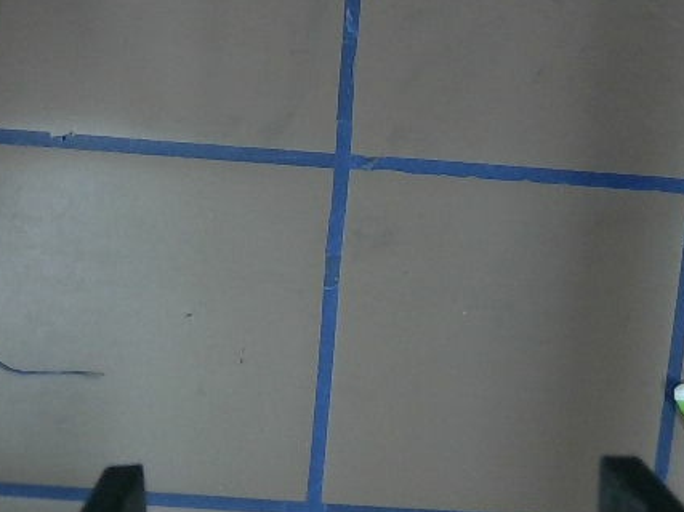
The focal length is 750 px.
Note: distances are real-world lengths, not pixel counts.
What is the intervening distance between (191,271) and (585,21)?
30.7 cm

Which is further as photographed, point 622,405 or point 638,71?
point 622,405

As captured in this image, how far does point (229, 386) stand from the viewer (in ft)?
1.67

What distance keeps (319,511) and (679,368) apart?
0.27 metres

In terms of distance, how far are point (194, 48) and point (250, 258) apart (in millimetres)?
142

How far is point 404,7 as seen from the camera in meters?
0.47

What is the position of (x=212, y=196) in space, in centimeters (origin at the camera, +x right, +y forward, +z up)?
(-8.6, 48.8, 4.0)

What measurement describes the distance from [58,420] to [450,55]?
359 mm

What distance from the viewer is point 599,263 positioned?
0.51 metres

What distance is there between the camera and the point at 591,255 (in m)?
0.51

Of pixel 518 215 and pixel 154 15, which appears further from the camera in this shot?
pixel 518 215

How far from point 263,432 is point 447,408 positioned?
0.417 feet

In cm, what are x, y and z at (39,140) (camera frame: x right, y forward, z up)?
(-19.7, 47.5, 7.6)

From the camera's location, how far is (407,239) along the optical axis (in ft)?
1.64

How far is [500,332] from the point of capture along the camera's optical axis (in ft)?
1.69

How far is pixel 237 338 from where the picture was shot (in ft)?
1.66

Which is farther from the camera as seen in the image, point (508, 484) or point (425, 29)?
point (508, 484)

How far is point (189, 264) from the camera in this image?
49.4 cm

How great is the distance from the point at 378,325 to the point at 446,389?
65 mm

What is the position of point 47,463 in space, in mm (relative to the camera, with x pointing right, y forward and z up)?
(-201, 511, -142)

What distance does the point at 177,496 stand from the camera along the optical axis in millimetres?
519
